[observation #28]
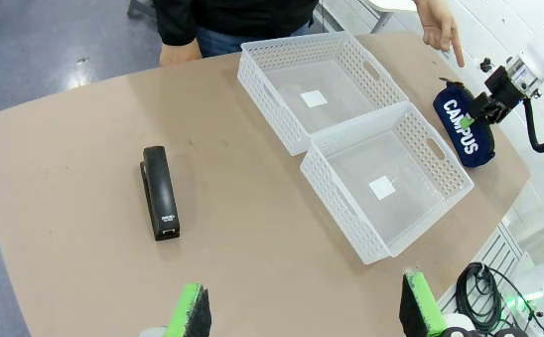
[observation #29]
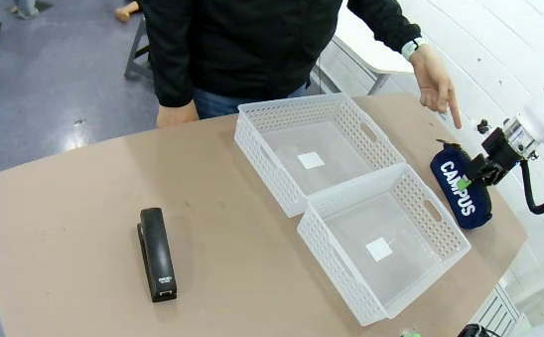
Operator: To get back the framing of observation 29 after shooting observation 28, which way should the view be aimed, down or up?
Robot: Up
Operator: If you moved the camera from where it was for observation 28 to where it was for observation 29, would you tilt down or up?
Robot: Up
